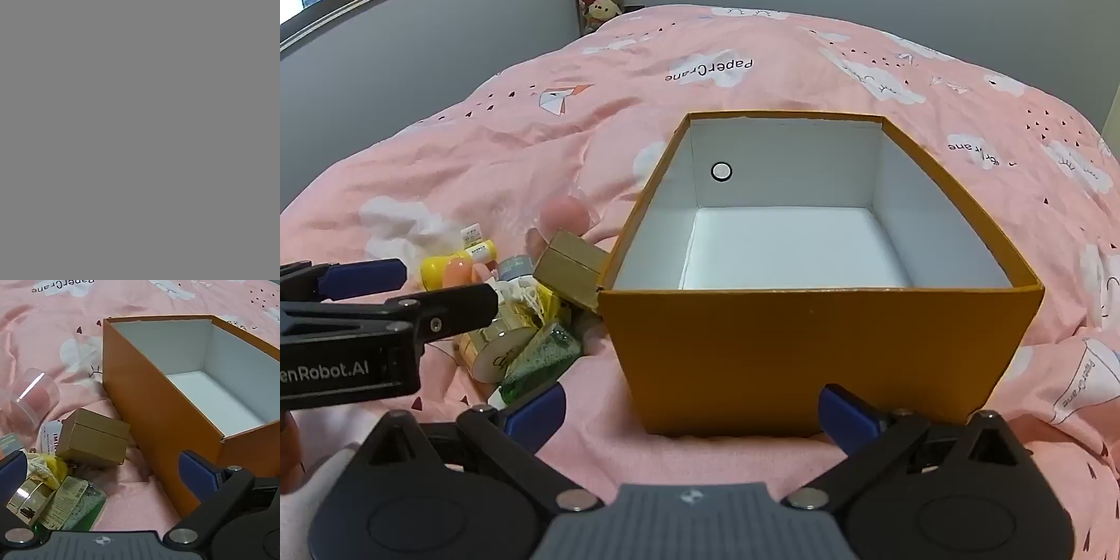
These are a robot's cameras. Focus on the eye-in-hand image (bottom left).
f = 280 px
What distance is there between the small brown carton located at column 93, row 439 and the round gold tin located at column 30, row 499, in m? 0.085 meters.
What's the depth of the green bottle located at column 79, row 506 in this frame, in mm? 256 millimeters.
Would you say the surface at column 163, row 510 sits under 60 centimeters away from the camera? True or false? True.
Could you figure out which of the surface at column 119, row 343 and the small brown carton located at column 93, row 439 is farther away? The surface at column 119, row 343.
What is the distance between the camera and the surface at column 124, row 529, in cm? 25.2 centimeters.
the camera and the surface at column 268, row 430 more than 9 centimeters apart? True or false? True.
